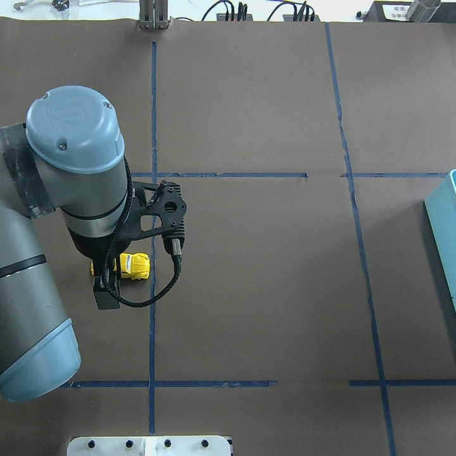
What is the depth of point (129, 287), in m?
0.817
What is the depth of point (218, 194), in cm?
88.9
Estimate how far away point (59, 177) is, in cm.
37.4
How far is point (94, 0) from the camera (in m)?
1.199
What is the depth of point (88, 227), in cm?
45.7
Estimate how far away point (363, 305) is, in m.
0.806
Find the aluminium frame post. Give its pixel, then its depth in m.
(152, 14), 0.991 m
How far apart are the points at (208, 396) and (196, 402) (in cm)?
2.3
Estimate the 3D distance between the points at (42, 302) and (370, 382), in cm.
63.2
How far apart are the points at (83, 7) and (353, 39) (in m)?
0.697
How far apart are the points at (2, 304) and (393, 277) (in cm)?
73.0
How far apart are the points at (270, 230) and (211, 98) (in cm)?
32.6
